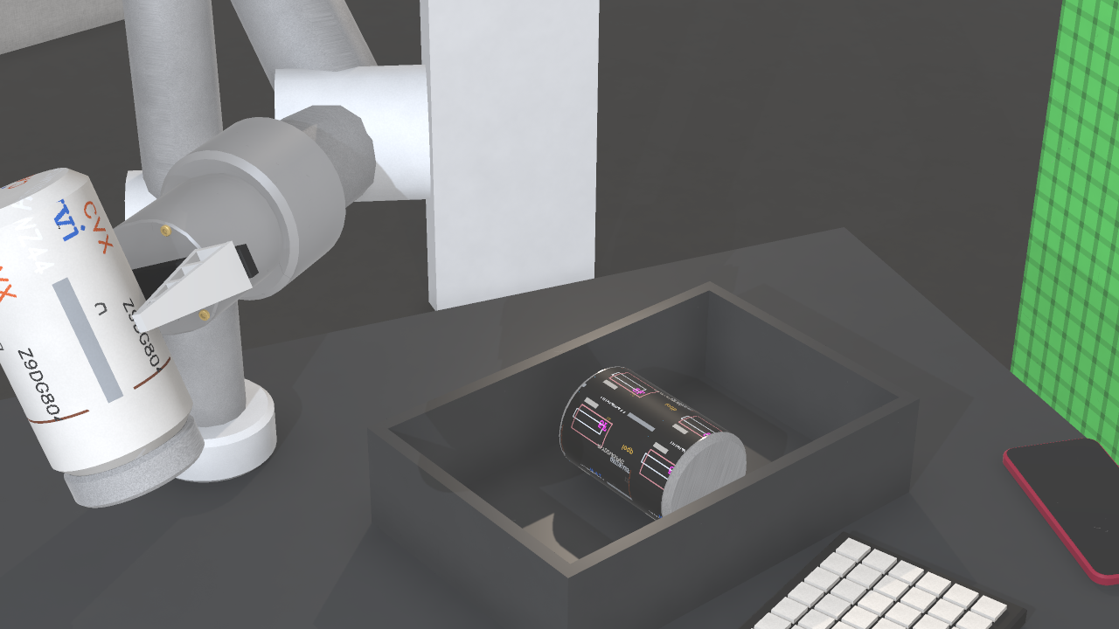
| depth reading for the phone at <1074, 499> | 135 centimetres. |
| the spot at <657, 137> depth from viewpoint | 390 centimetres. |
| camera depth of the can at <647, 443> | 130 centimetres. |
